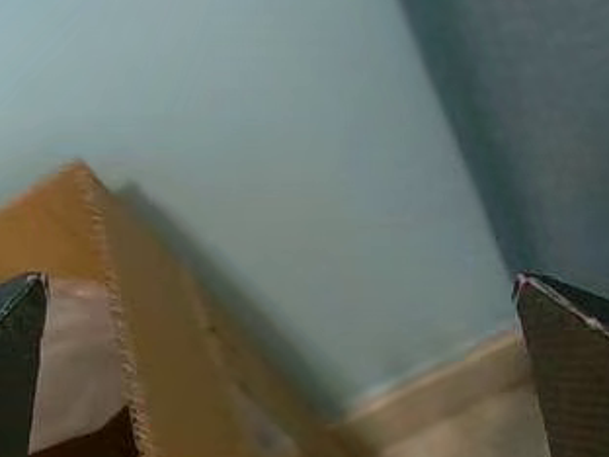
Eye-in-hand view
Estimate the camera's range to point (205, 198). (in centimeters) Digits only.
48.6
What's the as-the-crow-flies distance from point (455, 112) to point (535, 231) in centimeters? Digits only.
7.8
How far is point (547, 141) from where the picture was taken in centimeters? Digits only.
39.0
What is the distance between point (205, 198) and point (92, 100), measured point to point in centimeters? Digits only.
9.8
What's the range from the camera to point (92, 100) in centimeters? Digits only.
42.4
